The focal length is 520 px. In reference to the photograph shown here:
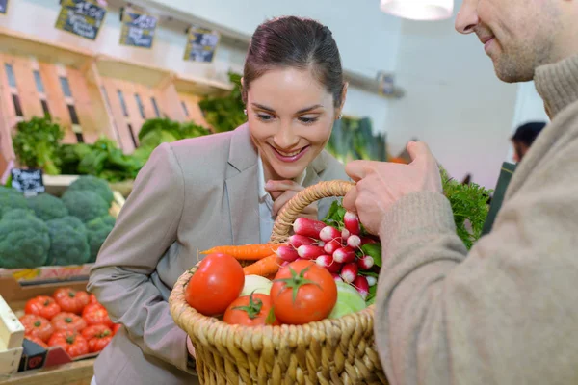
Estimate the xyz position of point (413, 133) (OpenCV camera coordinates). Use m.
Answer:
(1.54, -0.73, 6.49)

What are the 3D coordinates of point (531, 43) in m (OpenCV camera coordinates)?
(0.43, -0.26, 0.92)

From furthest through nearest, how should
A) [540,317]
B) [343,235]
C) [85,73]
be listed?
[85,73]
[343,235]
[540,317]

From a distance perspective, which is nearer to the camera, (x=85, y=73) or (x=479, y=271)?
(x=479, y=271)

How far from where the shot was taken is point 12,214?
8.91 feet

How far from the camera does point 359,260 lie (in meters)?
1.28

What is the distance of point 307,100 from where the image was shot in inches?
62.4

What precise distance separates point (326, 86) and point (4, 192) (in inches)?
78.9

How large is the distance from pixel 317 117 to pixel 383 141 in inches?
158

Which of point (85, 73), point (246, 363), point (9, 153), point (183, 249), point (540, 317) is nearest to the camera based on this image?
point (540, 317)

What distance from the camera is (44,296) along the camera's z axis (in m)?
2.72

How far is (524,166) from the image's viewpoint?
77cm

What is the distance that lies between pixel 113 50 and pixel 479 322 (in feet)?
12.7

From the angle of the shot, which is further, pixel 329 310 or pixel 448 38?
pixel 448 38

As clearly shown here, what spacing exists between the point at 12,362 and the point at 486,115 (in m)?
5.09

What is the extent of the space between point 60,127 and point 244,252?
2444 millimetres

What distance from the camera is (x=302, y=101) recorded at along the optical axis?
1.58m

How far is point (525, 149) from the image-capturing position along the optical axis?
4445 mm

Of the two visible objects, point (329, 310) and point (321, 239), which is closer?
point (329, 310)

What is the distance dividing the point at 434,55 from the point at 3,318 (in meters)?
5.51

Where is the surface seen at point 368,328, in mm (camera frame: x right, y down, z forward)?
(144, 248, 954)

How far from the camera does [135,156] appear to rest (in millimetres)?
3543

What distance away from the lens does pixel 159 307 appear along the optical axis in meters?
1.53
